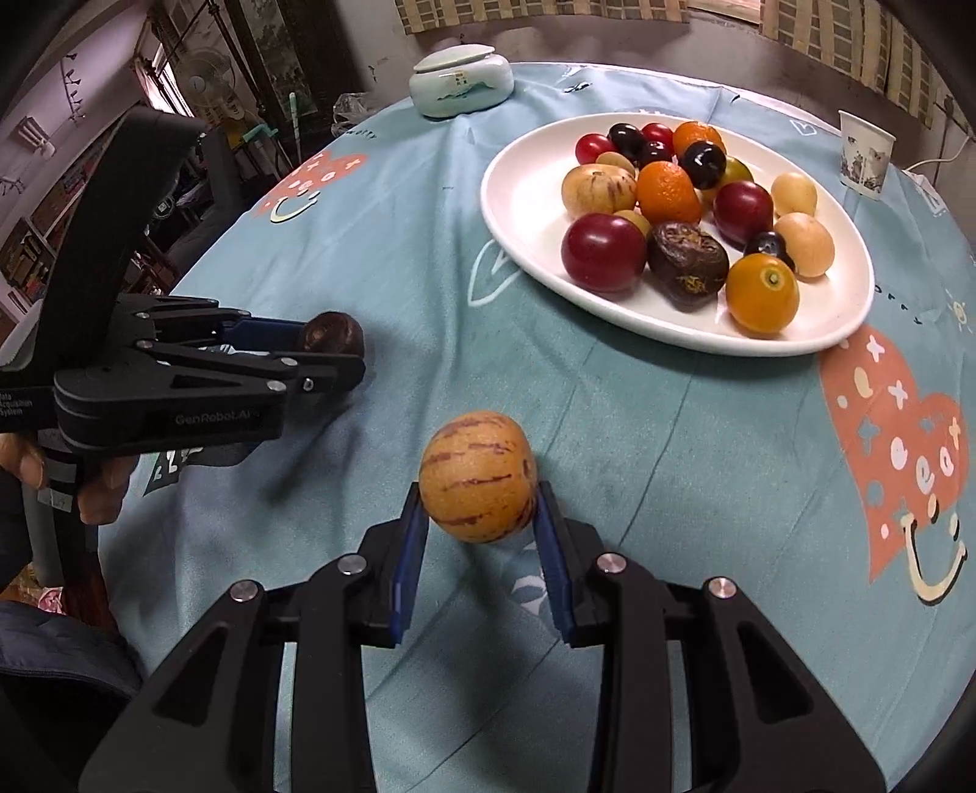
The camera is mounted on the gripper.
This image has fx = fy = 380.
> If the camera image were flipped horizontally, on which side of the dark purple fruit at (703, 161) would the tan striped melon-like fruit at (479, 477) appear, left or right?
right
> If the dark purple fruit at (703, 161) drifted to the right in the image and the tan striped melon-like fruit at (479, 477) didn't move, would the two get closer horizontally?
no
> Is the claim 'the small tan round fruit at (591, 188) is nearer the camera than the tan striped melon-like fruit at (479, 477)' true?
no
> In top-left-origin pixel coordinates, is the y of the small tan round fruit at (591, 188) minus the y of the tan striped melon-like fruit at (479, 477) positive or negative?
negative
